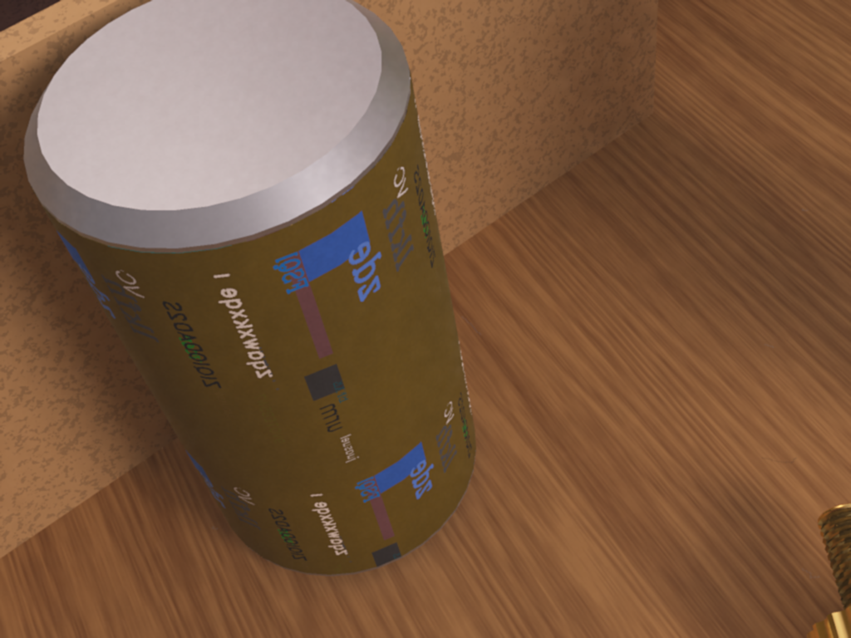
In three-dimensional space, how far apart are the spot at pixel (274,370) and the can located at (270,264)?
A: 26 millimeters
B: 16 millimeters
A
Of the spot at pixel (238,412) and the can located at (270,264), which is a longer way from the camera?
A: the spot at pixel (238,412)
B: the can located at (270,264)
A
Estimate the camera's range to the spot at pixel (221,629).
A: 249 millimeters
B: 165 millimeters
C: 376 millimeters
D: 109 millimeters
A
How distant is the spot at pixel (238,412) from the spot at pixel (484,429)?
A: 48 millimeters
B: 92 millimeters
B
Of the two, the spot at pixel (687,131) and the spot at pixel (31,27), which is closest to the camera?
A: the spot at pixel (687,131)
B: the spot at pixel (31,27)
B
